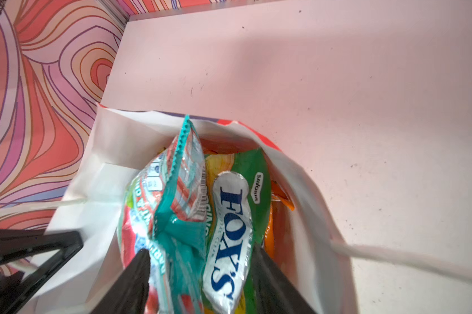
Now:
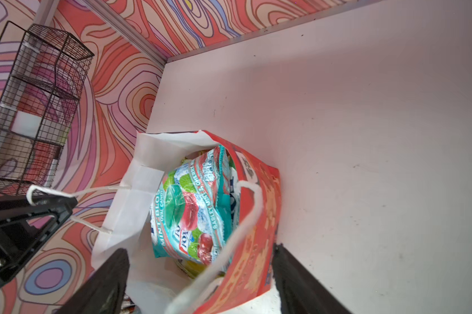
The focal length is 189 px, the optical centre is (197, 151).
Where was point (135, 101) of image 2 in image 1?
[84, 65]
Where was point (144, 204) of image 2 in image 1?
[108, 221]
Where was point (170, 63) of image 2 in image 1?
[134, 22]
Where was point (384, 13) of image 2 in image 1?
[391, 0]
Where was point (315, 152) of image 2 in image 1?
[311, 148]
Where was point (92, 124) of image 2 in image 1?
[18, 88]
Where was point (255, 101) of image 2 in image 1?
[243, 82]
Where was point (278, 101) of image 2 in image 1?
[270, 85]
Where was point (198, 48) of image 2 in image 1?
[172, 9]
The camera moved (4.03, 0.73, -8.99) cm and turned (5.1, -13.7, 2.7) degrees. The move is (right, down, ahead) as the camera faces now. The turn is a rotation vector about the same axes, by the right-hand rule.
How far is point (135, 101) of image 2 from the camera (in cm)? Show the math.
In image 1: (84, 65)
Lens distortion: small, but non-square pixels can throw off triangulation
Depth by eye: about 74.9 cm
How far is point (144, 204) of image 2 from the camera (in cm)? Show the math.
In image 1: (108, 221)
Lens distortion: small
Without the rotation = (108, 221) rotated by (-5.1, 13.7, -2.7) degrees = (160, 238)
Parallax in y = 238 - 204 = 34 px
Pixels from centre = 238 - 151 = 87 px
Depth = (focal length * move down - pixels from centre * move ahead) / parallax = (189 * 0.73 - 87 * (-8.99)) / 34 = (137.97 - (-782.13)) / 34 = 920.1 / 34 = 27.1 cm
